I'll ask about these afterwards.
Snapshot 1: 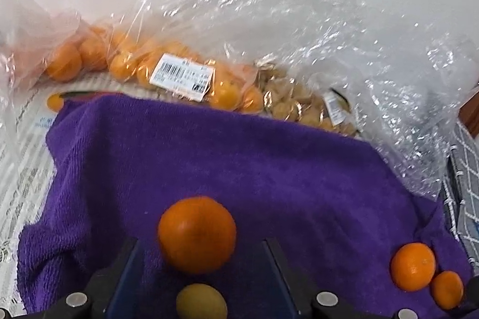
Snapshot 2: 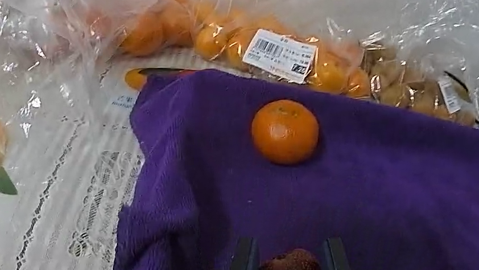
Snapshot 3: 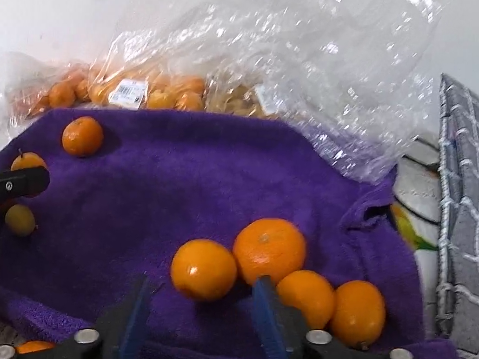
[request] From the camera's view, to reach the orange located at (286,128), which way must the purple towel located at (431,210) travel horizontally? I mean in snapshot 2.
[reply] left
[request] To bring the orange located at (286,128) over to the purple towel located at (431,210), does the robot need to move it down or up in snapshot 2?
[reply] down
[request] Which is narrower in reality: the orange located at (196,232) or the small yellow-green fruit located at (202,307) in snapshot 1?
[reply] small yellow-green fruit
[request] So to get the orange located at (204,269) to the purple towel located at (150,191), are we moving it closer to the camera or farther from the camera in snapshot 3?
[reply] farther
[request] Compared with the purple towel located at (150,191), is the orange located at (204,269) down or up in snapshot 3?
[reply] down
